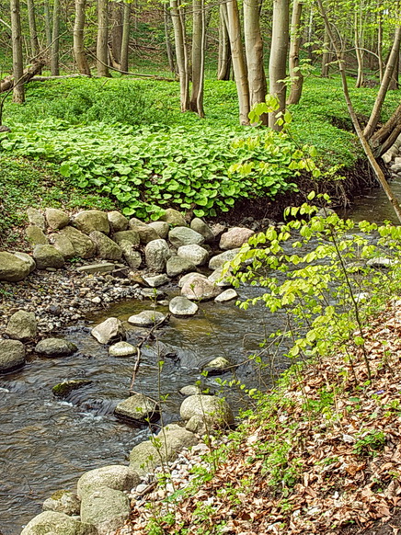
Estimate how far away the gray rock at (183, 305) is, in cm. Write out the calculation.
Edge pixels: (168, 306), (198, 306)
Actual span ≈ 39.1 cm
Span in pixels = 198 − 168 = 30 px
Focal length ≈ 590 px
Depth = focal length × actual span / span in pixels = 590 × 39.1 / 30 = 769.0 cm
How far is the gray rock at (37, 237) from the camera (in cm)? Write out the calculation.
Edge pixels: (26, 238), (48, 238)
Actual span ≈ 32.4 cm
Span in pixels = 48 − 26 = 22 px
Depth = focal length × actual span / span in pixels = 590 × 32.4 / 22 = 868.9 cm
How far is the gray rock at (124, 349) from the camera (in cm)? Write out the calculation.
Edge pixels: (107, 349), (137, 349)
Actual span ≈ 33.9 cm
Span in pixels = 137 − 107 = 30 px
Depth = focal length × actual span / span in pixels = 590 × 33.9 / 30 = 666.7 cm
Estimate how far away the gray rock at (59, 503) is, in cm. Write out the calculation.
Edge pixels: (42, 504), (80, 511)
Actual span ≈ 28.0 cm
Span in pixels = √((80 − 42)² + (511 − 504)²) = 39 px
Depth = focal length × actual span / span in pixels = 590 × 28.0 / 39 = 423.6 cm
